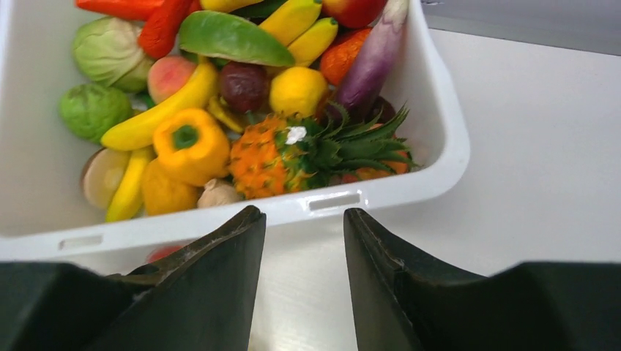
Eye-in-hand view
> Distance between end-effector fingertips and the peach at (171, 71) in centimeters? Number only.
31.0
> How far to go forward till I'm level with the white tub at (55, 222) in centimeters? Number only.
9.0
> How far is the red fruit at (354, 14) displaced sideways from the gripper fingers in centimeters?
right by 4.9
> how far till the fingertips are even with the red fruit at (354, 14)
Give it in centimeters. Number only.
24.8
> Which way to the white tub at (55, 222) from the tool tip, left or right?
left
